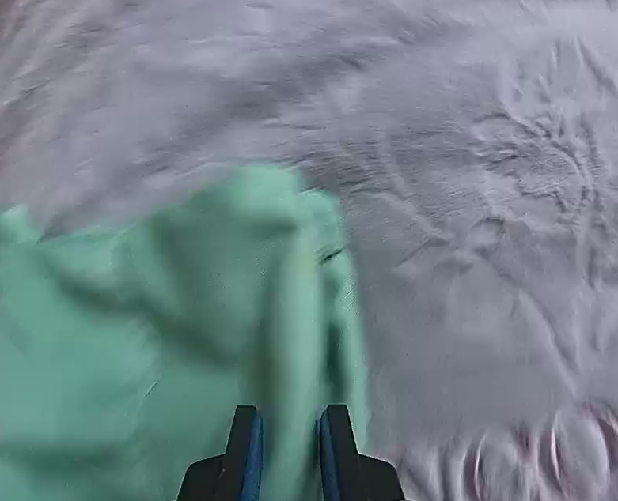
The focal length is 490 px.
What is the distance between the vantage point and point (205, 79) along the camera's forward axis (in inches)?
8.65

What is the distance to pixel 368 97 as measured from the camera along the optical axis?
16.4 centimetres

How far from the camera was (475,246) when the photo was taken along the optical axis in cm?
13.4

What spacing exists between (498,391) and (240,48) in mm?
175

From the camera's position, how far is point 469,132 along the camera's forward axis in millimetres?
141

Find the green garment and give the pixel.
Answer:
[113, 354]

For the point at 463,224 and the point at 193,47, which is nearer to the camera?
the point at 463,224

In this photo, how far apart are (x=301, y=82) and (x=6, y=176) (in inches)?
11.90

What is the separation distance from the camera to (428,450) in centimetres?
13.0

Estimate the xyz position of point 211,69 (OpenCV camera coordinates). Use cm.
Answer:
(-4.5, -8.6, 21.7)

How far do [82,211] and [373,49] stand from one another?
0.621 feet

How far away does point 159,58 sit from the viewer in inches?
9.83

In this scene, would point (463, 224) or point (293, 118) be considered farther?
point (293, 118)

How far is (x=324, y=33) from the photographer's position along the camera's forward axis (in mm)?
179

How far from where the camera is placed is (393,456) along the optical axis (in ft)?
0.444

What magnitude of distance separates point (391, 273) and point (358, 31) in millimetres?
92

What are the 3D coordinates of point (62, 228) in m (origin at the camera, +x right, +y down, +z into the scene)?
(-0.152, -0.016, 0.276)
